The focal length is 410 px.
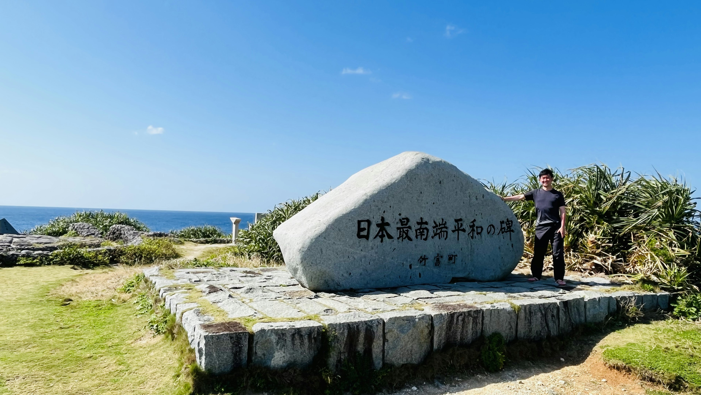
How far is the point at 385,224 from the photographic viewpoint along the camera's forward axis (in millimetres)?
5172

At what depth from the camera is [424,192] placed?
17.9 ft

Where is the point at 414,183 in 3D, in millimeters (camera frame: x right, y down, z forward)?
(835, -183, 5367)

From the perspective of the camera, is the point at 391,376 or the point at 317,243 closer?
the point at 391,376

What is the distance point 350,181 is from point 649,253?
4.69 m

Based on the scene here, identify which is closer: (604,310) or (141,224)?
(604,310)

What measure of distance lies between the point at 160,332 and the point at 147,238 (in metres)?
8.84

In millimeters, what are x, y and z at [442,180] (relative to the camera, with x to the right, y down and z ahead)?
(1261, -225, 5594)

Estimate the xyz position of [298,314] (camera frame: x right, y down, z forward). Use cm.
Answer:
(-47, 105, 366)

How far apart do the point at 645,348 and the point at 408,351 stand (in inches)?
96.4

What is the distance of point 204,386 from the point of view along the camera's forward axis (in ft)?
9.80

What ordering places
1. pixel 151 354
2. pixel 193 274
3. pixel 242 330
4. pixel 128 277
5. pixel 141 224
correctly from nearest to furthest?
pixel 242 330 < pixel 151 354 < pixel 193 274 < pixel 128 277 < pixel 141 224

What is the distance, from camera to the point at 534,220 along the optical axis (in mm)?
8133

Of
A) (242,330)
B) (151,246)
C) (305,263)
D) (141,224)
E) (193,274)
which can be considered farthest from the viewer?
(141,224)

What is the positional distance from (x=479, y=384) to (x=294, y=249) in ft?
8.03

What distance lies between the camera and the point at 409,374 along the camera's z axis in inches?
138

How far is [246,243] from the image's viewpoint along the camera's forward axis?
10.1 meters

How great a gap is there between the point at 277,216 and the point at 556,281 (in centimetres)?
613

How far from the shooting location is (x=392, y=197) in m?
5.22

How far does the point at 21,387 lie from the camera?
3.19 metres

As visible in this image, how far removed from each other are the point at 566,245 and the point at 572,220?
46 cm

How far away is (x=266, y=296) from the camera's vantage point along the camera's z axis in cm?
448
